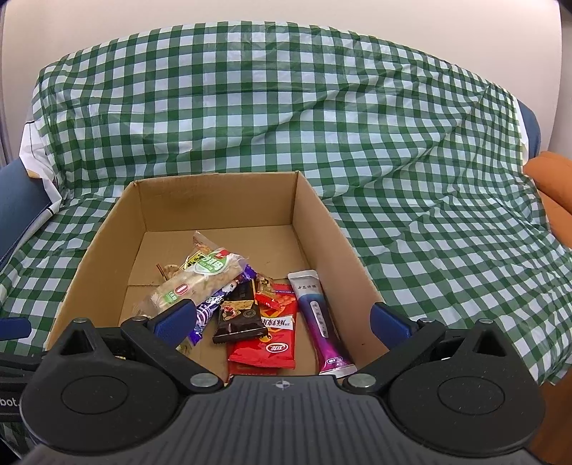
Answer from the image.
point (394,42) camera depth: 59.1 cm
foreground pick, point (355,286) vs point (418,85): Point (355,286)
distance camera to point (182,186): 40.1 cm
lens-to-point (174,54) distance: 50.6 cm
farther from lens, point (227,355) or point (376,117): Point (376,117)
